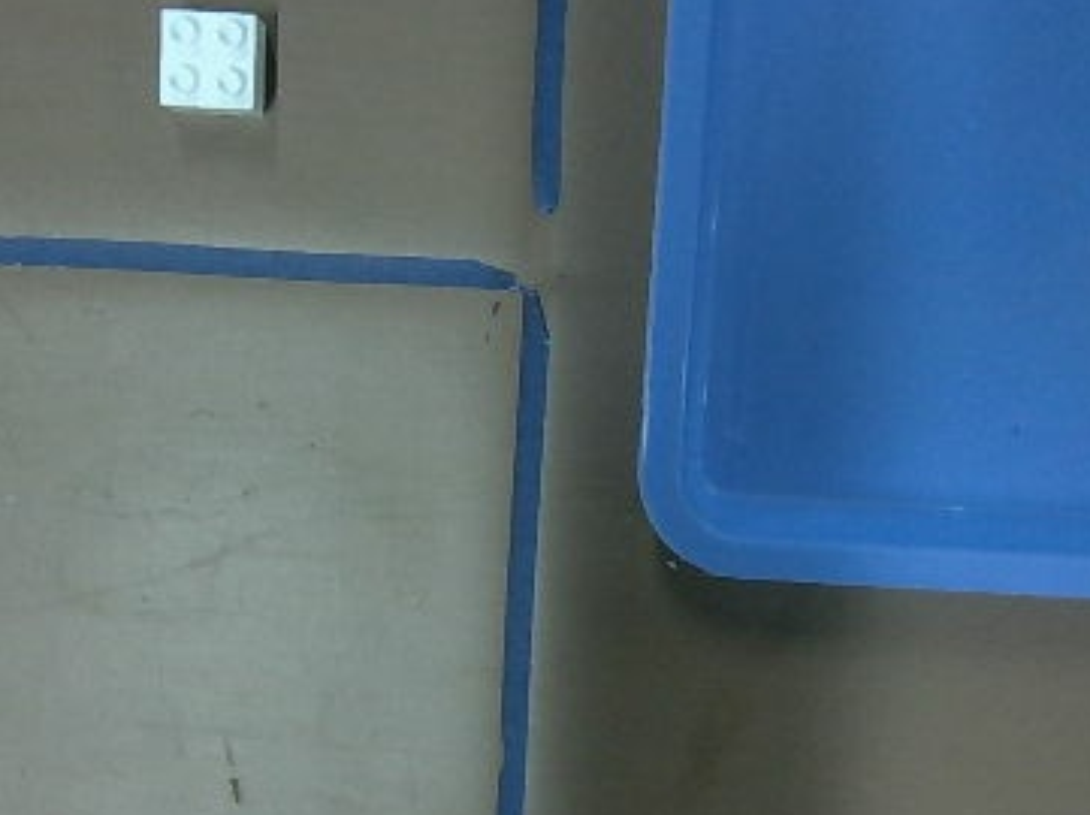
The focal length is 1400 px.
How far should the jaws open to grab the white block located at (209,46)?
About 3.5 centimeters.

